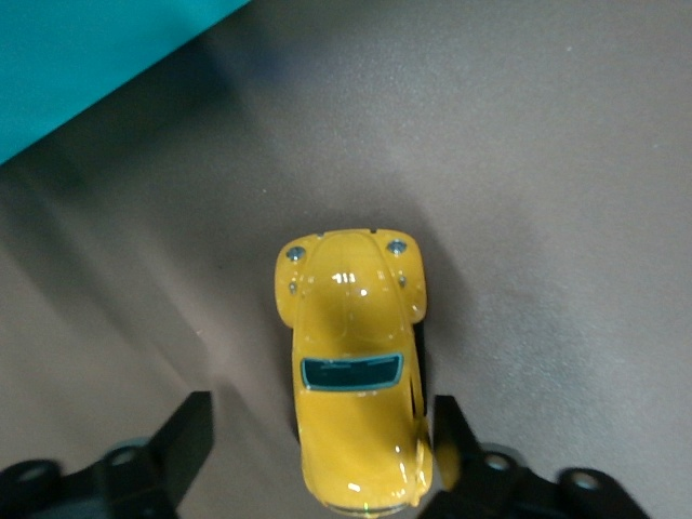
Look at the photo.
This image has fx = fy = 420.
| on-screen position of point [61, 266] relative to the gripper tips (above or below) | above |
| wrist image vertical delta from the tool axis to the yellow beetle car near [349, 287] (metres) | 0.058 up |
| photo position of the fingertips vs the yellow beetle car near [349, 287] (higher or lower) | lower |
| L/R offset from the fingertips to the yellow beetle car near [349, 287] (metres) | 0.010 to the right |
